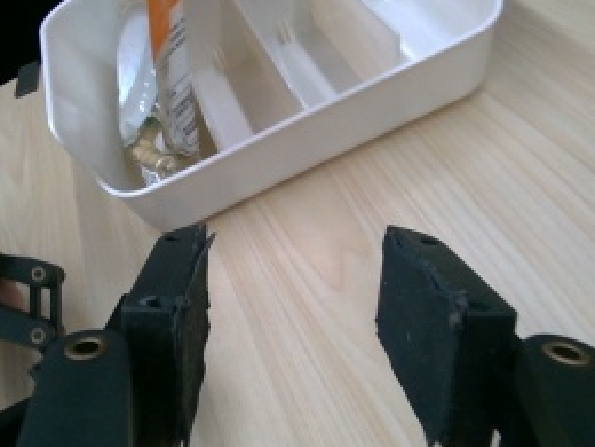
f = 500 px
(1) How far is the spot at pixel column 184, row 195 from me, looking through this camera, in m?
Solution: Around 0.259 meters
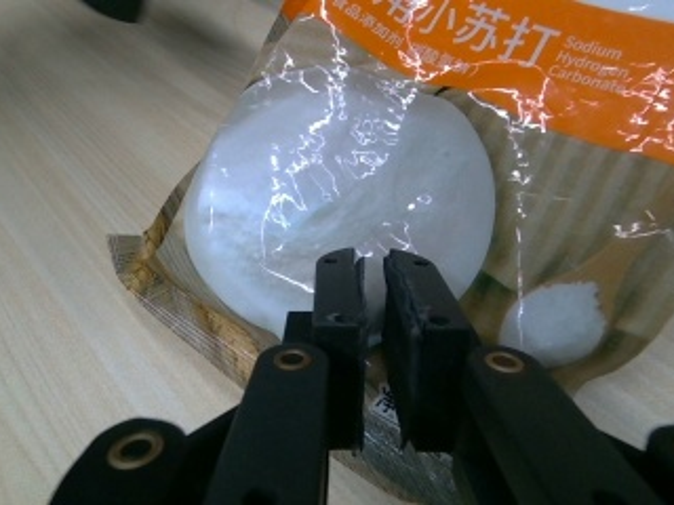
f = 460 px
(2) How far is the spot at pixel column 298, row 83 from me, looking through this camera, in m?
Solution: Around 0.137 meters
